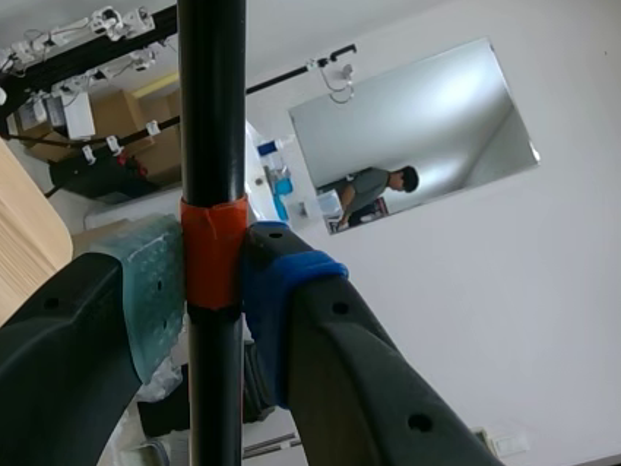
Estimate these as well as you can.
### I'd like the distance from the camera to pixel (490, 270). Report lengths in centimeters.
Roughly 255.1 cm

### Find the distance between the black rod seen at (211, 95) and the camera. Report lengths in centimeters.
Roughly 10.5 cm

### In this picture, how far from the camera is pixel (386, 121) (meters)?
Roughly 2.646 m

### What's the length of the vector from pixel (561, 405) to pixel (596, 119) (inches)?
Roughly 48.5 in

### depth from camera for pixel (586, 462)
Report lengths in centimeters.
Roughly 246.7 cm

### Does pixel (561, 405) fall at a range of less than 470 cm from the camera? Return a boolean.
True

